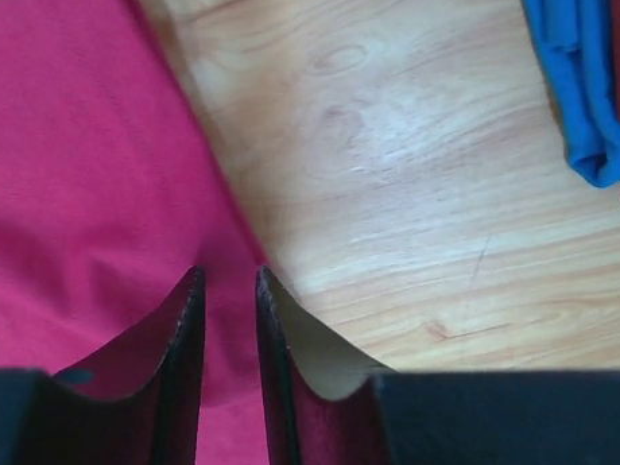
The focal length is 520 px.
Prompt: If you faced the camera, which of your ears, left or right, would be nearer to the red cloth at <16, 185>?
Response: right

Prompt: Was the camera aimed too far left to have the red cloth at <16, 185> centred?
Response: no

